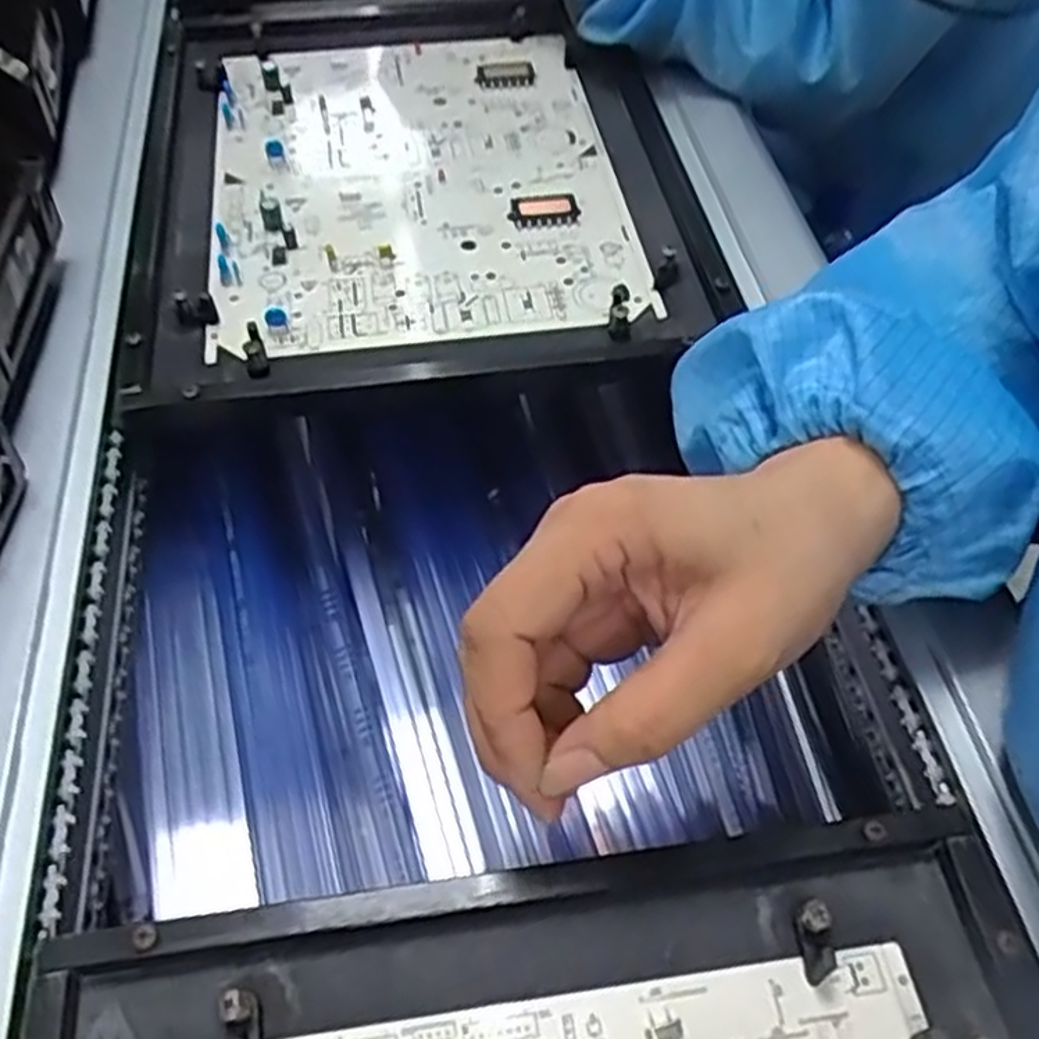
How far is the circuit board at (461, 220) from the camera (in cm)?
48.6
